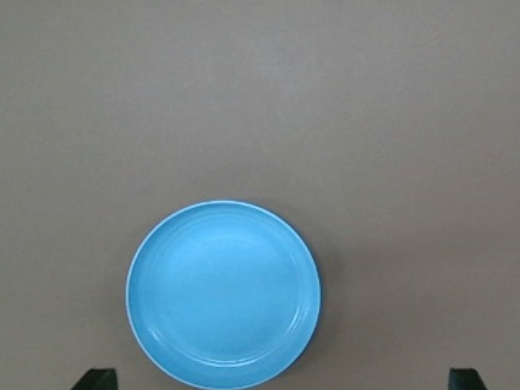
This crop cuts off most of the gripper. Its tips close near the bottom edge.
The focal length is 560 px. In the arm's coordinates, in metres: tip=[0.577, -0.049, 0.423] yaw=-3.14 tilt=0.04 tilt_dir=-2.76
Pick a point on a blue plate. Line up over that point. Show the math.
Blue plate: pixel (221, 280)
Going straight down, the gripper lands at: (297, 197)
Error right in the image: about -0.081 m
Error up in the image: about -0.086 m
Image right, in the arm's axes = (cos(yaw), sin(yaw)) = (cos(-3.14), sin(-3.14)) = (-1.000, -0.002)
Image up, in the arm's axes = (-sin(yaw), cos(yaw)) = (0.002, -1.000)
Move = error right * image right + error up * image up = -0.081 * (-1.000, -0.002) + (-0.086) * (0.002, -1.000) = (0.081, 0.086) m
New position = tip + move = (0.577, -0.049) + (0.081, 0.086) = (0.658, 0.037) m
Distance to move = sqrt(0.081^2 + 0.086^2) = 0.118 m
Lined up already (within 0.02 m)? 0.118 >= 0.02, so no
